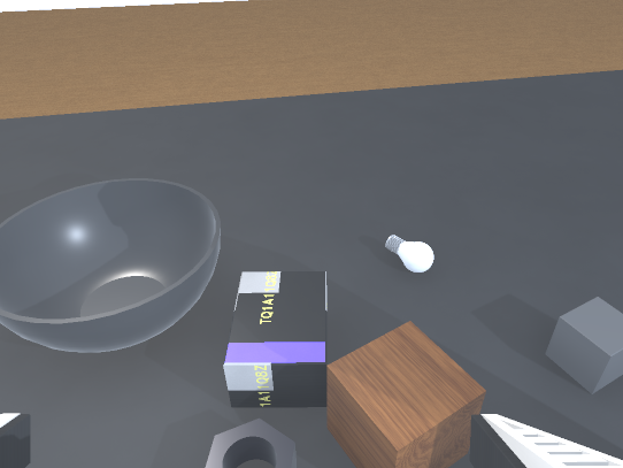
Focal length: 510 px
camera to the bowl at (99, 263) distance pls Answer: ~36 cm.
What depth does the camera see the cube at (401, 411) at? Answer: ~21 cm.
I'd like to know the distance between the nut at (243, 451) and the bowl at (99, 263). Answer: ~19 cm.
